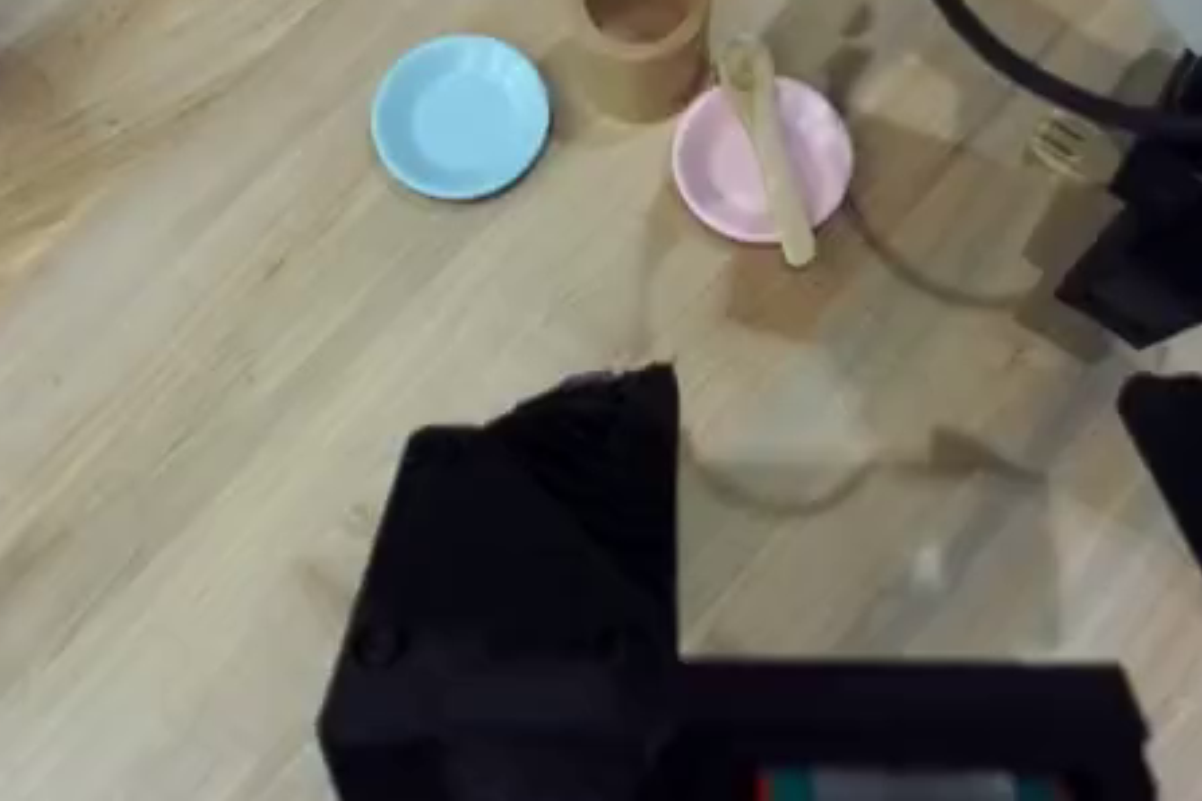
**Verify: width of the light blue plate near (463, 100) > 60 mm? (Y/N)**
Y

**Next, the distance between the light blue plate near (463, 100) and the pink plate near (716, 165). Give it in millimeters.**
119 mm

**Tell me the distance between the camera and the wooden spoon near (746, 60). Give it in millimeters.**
436 mm

